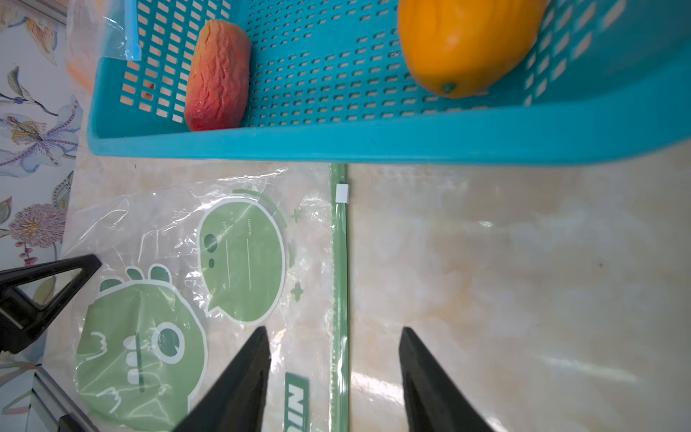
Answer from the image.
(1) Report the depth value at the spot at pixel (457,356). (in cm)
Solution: roughly 14.6 centimetres
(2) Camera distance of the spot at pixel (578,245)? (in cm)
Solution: roughly 12.5 centimetres
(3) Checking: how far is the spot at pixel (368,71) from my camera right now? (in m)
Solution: roughly 0.192 metres
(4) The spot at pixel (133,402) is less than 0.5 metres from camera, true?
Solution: yes
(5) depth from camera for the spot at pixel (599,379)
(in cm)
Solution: roughly 11.7 centimetres
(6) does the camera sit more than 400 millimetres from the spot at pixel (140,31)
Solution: no
